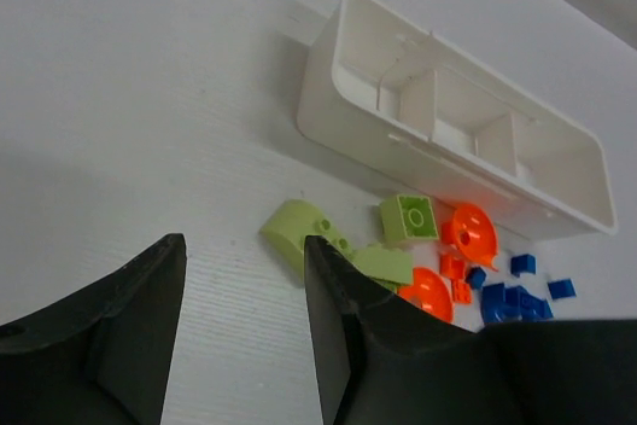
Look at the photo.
Prompt: Gripper needs to go left or right to reach the orange disc at pixel (472, 228)?
Response: right

Prompt: In the direction the gripper is pointing, how far off is the orange disc at pixel (472, 228)?
Response: ~12.5 cm

